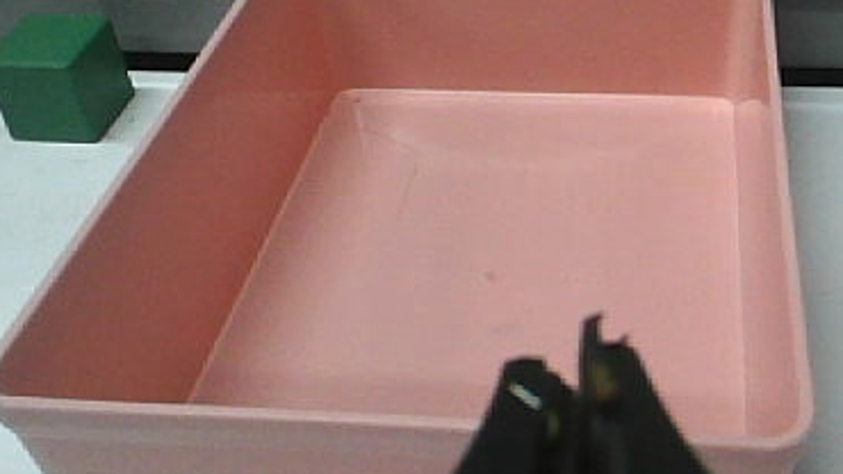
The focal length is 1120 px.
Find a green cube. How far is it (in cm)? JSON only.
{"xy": [55, 74], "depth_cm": 57.1}
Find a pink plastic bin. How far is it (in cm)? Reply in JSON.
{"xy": [452, 137], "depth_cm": 58.0}
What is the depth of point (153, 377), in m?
0.421
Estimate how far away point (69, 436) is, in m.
0.328
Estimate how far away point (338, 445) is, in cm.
31.8
